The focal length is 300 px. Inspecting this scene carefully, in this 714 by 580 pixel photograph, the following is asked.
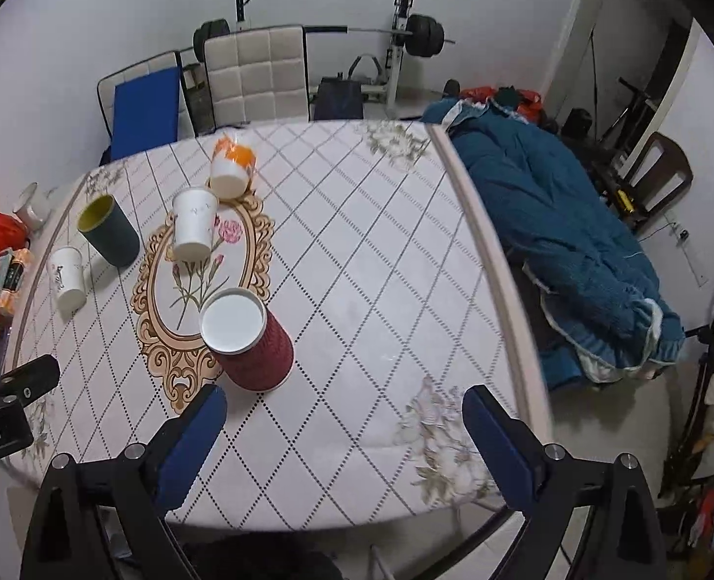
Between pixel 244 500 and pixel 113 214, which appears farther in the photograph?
pixel 113 214

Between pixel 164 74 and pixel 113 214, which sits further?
pixel 164 74

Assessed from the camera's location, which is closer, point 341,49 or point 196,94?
point 196,94

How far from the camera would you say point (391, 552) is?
682 millimetres

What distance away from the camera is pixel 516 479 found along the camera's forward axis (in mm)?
69

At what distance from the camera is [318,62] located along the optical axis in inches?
63.70

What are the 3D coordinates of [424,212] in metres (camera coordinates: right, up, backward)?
(0.102, 0.118, -0.441)

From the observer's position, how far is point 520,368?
1.065 feet

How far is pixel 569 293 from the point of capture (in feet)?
2.75

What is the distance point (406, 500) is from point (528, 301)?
1.21 metres

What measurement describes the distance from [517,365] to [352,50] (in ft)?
6.98

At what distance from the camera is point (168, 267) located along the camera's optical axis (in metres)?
0.37

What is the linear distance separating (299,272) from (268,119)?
3.066ft

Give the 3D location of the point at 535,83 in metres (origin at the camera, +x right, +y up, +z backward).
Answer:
(1.573, 1.807, -1.819)

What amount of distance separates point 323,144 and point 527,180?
3.226 ft

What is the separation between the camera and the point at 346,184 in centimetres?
46.1

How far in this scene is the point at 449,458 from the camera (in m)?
0.27
